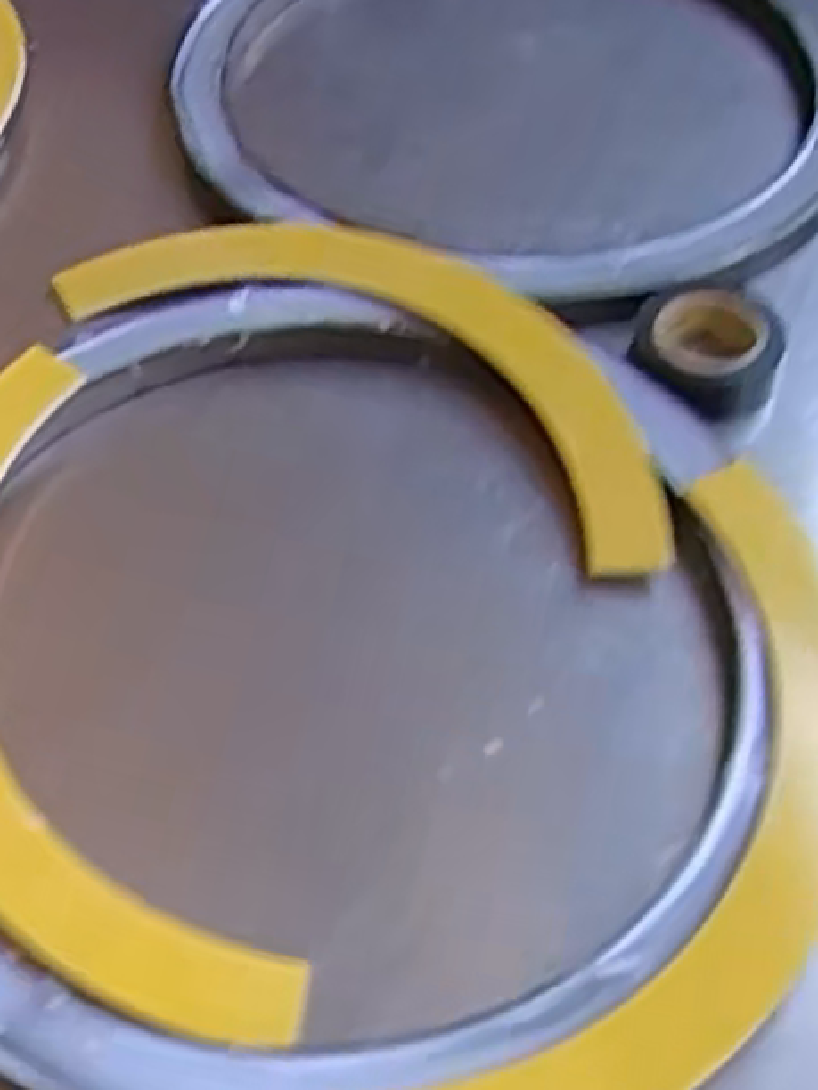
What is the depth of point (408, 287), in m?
0.566
